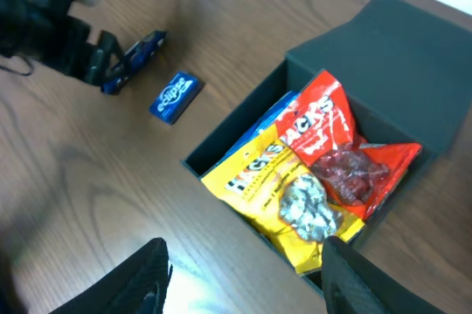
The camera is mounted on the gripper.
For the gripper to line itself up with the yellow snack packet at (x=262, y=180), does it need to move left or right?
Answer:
right
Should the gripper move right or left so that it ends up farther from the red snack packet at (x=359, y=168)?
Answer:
left
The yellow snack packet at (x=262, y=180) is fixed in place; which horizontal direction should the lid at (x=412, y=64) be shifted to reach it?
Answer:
left
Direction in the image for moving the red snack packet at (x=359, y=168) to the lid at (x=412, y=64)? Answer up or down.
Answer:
up
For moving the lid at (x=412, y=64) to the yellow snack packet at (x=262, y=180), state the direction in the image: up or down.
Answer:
down
